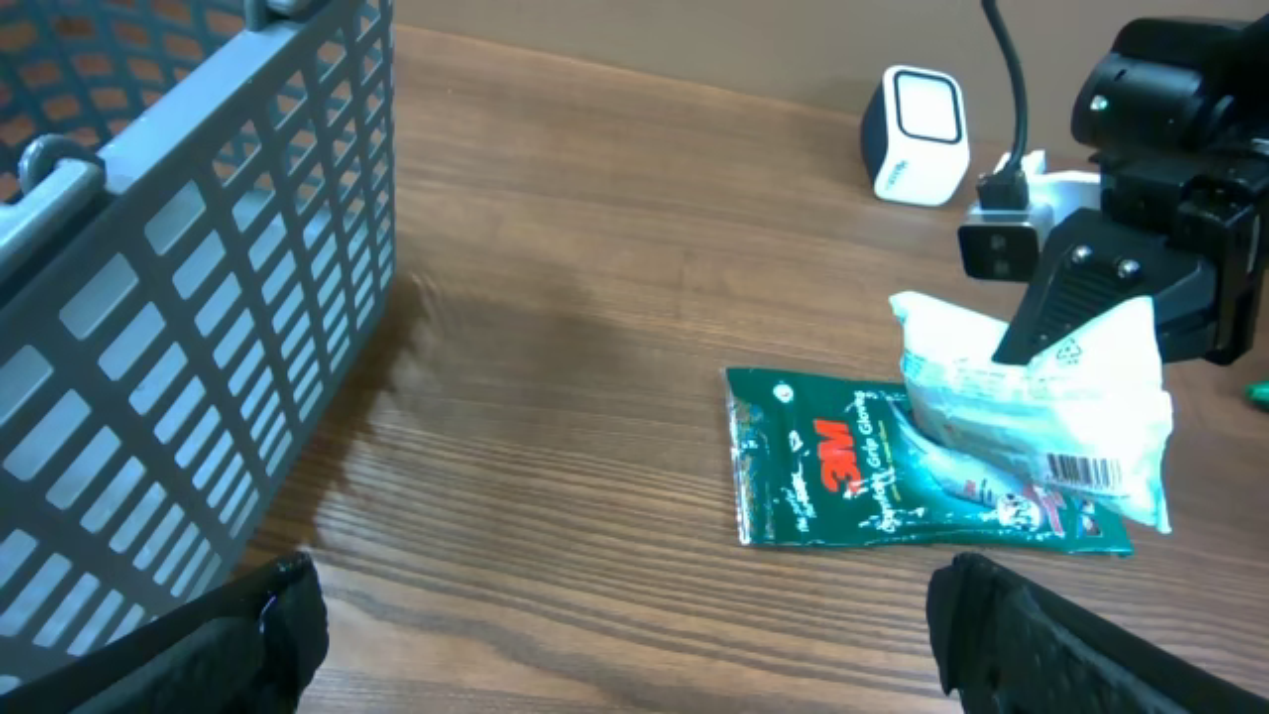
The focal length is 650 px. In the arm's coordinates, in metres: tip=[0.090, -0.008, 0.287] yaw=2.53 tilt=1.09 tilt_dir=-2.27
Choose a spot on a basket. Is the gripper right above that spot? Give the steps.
Basket: pixel (195, 110)
Spot straight below the gripper: below the picture
Gap right in the picture ≈ -0.139 m
Gap up in the picture ≈ 0.160 m
Picture right, in the arm's axes = (cos(yaw), sin(yaw)) = (cos(2.53), sin(2.53)) = (-0.819, 0.574)
Picture up, in the arm's axes = (-sin(yaw), cos(yaw)) = (-0.574, -0.819)
Move = gap right · picture right + gap up · picture up = -0.139 · (-0.819, 0.574) + 0.160 · (-0.574, -0.819) = (0.022, -0.211) m
New position = tip + move = (0.090, -0.008) + (0.022, -0.211) = (0.112, -0.219) m
Distance to move = √(0.022² + (-0.211)²) = 0.212 m
Lined up (within 0.02 m)? 0.212 ≥ 0.02, so no
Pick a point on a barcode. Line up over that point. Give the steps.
Barcode: pixel (1081, 473)
Spot straight below the gripper: below the picture
Gap right in the picture ≈ 0.195 m
Gap up in the picture ≈ 0.083 m
Picture right, in the arm's axes = (cos(yaw), sin(yaw)) = (cos(2.53), sin(2.53)) = (-0.819, 0.574)
Picture up, in the arm's axes = (-sin(yaw), cos(yaw)) = (-0.574, -0.819)
Move = gap right · picture right + gap up · picture up = 0.195 · (-0.819, 0.574) + 0.083 · (-0.574, -0.819) = (-0.207, 0.044) m
New position = tip + move = (0.090, -0.008) + (-0.207, 0.044) = (-0.117, 0.036) m
Distance to move = √((-0.207)² + 0.044²) = 0.212 m
Lined up before the move (within 0.02 m)? 0.212 ≥ 0.02, so no
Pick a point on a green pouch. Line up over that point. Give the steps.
Green pouch: pixel (847, 482)
Spot straight below the gripper: below the picture
Gap right in the picture ≈ 0.199 m
Gap up in the picture ≈ 0.165 m
Picture right, in the arm's axes = (cos(yaw), sin(yaw)) = (cos(2.53), sin(2.53)) = (-0.819, 0.574)
Picture up, in the arm's axes = (-sin(yaw), cos(yaw)) = (-0.574, -0.819)
Move = gap right · picture right + gap up · picture up = 0.199 · (-0.819, 0.574) + 0.165 · (-0.574, -0.819) = (-0.258, -0.021) m
New position = tip + move = (0.090, -0.008) + (-0.258, -0.021) = (-0.168, -0.029) m
Distance to move = √((-0.258)² + (-0.021)²) = 0.259 m
Lined up before the move (within 0.02 m)? 0.259 ≥ 0.02, so no
